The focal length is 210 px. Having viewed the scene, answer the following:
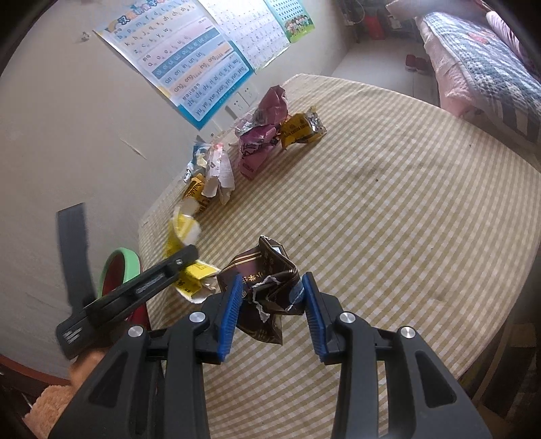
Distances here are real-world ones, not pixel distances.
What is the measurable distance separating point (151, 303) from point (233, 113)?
72.9 centimetres

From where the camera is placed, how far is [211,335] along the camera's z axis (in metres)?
0.070

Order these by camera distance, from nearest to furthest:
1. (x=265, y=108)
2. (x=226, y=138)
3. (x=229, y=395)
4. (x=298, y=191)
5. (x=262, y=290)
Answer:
(x=262, y=290) < (x=229, y=395) < (x=298, y=191) < (x=265, y=108) < (x=226, y=138)

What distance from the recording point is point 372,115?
237 millimetres

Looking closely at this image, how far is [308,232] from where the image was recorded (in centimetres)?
21.0

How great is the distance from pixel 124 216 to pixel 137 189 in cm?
9.2

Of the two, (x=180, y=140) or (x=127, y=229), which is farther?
(x=180, y=140)

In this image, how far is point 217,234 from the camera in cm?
27.4

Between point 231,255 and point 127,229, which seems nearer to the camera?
point 231,255

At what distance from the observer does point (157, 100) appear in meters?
0.492

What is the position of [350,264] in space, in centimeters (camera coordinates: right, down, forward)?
(7.2, 3.3, 17.5)

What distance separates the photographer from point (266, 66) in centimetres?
75.6

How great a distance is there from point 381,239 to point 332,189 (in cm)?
7.9

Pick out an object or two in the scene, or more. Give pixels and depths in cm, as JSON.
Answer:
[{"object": "checked table", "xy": [405, 202], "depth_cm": 17.0}]

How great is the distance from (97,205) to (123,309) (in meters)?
0.540

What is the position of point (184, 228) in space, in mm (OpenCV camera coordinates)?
(-100, 1, 227)

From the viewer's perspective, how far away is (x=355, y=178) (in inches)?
8.25

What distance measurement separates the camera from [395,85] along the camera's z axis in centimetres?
83.5
